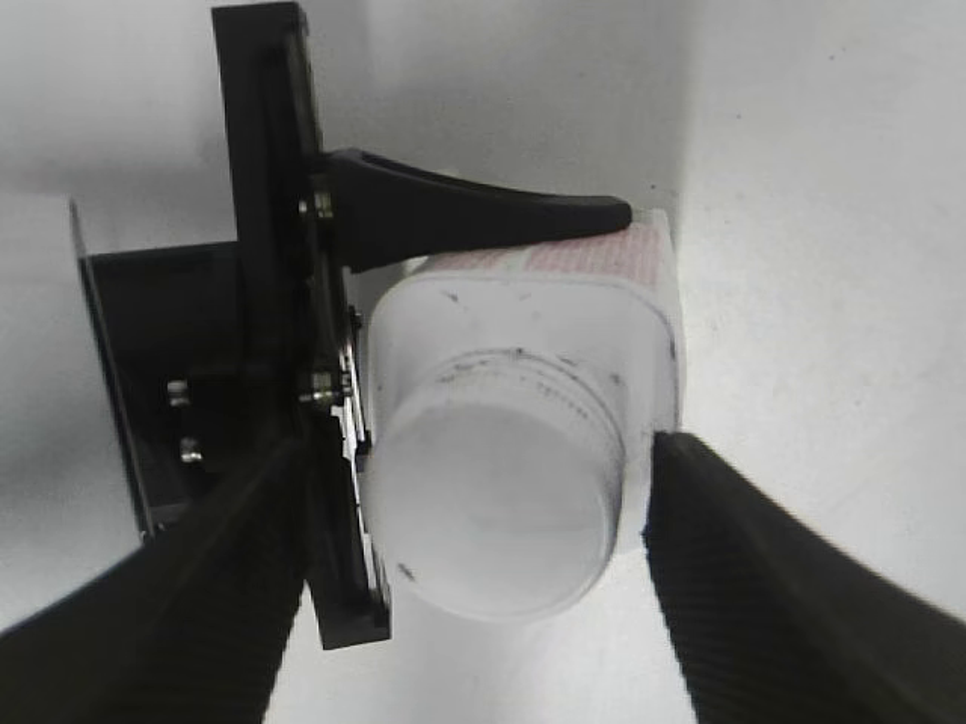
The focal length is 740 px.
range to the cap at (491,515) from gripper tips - 14 millimeters
